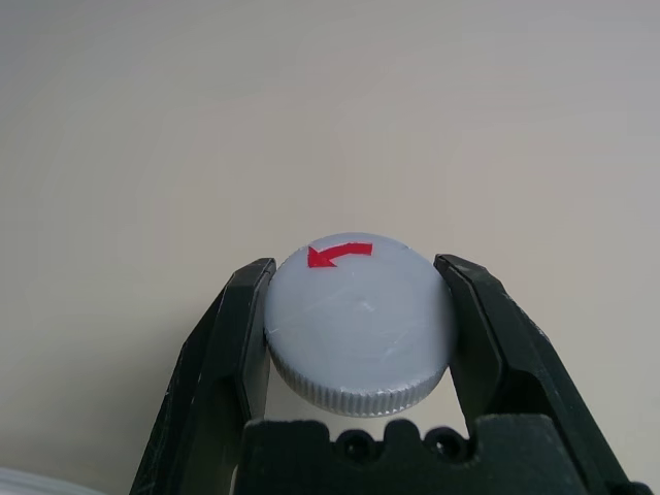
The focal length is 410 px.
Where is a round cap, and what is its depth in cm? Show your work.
Pixel: (361, 327)
Edges: (265, 324), (454, 324)
Size in pixels = 454 − 265 = 189 px
Actual size ≈ 4.7 cm
Distance = focal length × actual size ÷ size in pixels = 410 × 4.7 ÷ 189 = 10.2 cm
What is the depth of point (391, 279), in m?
0.107
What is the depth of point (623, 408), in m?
0.173
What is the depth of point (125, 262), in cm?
20.5
